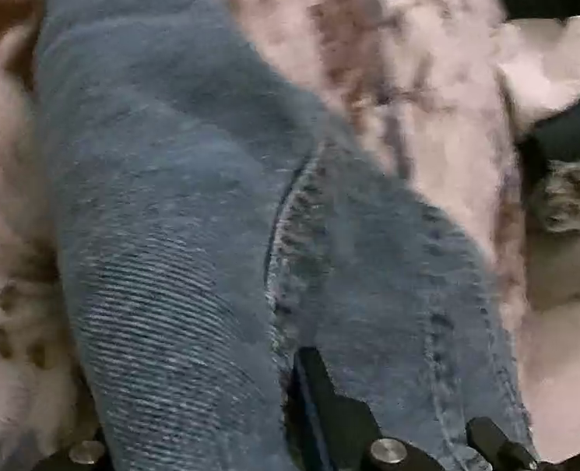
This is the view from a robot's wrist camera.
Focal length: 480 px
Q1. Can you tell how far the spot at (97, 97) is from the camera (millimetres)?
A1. Roughly 107 mm from the viewpoint.

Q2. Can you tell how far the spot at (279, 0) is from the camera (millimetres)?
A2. Roughly 242 mm from the viewpoint.

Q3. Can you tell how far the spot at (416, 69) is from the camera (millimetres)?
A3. Roughly 368 mm from the viewpoint.

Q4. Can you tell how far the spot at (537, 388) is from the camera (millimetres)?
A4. Roughly 810 mm from the viewpoint.

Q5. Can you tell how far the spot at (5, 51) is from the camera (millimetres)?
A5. Roughly 132 mm from the viewpoint.

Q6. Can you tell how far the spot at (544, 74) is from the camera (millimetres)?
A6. Roughly 617 mm from the viewpoint.

